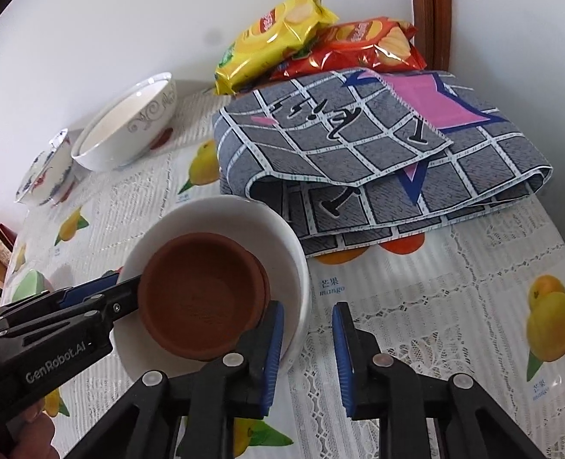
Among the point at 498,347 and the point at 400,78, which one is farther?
the point at 400,78

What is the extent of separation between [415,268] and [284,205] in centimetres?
10.0

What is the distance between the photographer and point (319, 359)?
0.483 feet

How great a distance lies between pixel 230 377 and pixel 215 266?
8.4 cm

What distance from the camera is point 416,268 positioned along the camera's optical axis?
16.0 centimetres

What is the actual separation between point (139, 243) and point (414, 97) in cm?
24.9

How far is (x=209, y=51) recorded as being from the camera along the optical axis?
0.376 meters

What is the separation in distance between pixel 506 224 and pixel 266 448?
0.236 m

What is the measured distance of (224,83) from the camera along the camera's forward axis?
32.2 centimetres

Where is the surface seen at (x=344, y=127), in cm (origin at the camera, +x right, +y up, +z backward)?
(5.1, 8.7, -20.8)

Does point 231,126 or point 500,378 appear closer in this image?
point 500,378

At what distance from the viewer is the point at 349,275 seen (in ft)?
0.562

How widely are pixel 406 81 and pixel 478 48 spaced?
245 mm

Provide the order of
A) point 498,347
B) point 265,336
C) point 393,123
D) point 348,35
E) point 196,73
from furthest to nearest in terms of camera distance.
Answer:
point 196,73, point 348,35, point 393,123, point 498,347, point 265,336

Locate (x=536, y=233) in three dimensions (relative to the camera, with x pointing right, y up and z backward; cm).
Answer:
(20.3, 0.0, -14.0)

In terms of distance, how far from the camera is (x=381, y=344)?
0.141 meters

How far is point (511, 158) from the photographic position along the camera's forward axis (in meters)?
0.135

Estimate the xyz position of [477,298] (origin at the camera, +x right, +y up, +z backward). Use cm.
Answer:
(12.7, -4.4, -13.6)

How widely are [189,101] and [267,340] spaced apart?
1.440 ft

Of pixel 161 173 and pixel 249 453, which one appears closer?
pixel 249 453

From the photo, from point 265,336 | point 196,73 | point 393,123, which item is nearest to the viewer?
point 265,336

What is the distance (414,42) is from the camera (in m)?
0.364

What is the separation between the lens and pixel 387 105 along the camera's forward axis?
20.5cm
